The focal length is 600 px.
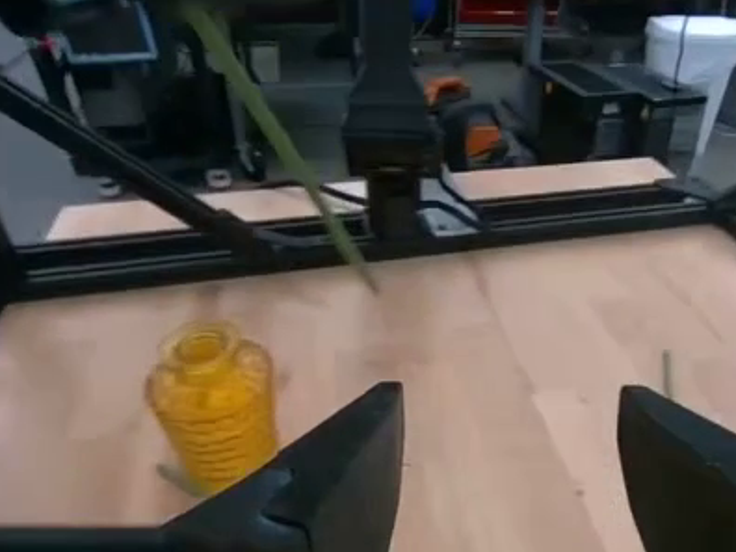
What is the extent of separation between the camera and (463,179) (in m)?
0.75

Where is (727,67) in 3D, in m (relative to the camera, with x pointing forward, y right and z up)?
(2.537, 1.619, 0.945)

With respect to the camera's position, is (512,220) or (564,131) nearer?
(512,220)

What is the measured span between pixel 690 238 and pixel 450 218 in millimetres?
263

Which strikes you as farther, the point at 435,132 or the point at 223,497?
the point at 435,132

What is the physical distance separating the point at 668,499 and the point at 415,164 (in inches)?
19.57

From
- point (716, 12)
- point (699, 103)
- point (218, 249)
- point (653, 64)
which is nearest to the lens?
point (218, 249)

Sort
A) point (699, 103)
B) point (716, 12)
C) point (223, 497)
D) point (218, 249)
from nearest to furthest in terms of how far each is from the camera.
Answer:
point (223, 497) < point (218, 249) < point (699, 103) < point (716, 12)

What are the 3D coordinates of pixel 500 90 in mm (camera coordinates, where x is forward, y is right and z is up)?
(3214, 722, 1001)

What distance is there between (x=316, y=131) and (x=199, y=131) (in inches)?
19.91

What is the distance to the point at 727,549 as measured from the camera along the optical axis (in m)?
0.06

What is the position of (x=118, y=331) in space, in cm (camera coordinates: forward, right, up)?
(54.1, -20.7, -4.8)

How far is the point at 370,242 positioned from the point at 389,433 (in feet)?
1.71

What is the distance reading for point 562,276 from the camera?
1.871ft

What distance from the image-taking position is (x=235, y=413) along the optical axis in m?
0.36

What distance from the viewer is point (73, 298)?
23.01 inches

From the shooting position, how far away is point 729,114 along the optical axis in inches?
129.46

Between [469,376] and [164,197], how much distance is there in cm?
30.2

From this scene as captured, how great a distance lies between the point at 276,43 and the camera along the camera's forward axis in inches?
120.59

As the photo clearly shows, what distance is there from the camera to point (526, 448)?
0.40m

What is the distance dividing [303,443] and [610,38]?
3.59m

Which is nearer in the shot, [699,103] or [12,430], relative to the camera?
[12,430]

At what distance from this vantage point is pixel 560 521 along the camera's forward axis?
1.155ft
